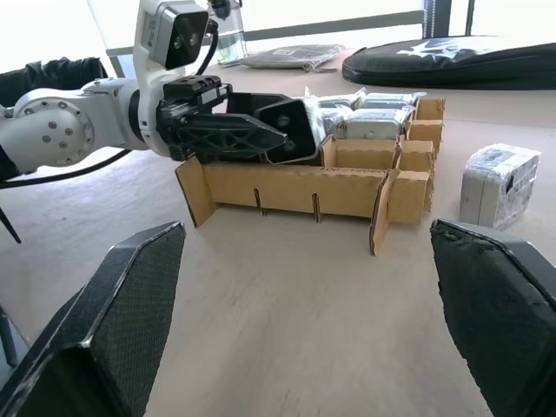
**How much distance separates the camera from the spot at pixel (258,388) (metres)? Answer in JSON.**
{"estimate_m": 0.156}

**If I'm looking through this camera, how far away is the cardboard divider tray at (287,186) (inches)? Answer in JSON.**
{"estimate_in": 9.5}

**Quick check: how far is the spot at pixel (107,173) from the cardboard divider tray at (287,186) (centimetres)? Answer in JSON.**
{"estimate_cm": 26.0}

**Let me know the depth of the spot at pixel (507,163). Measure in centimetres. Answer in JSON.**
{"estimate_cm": 19.5}

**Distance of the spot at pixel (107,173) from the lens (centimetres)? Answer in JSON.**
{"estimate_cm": 39.9}

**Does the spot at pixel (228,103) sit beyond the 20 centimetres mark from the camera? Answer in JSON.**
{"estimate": true}

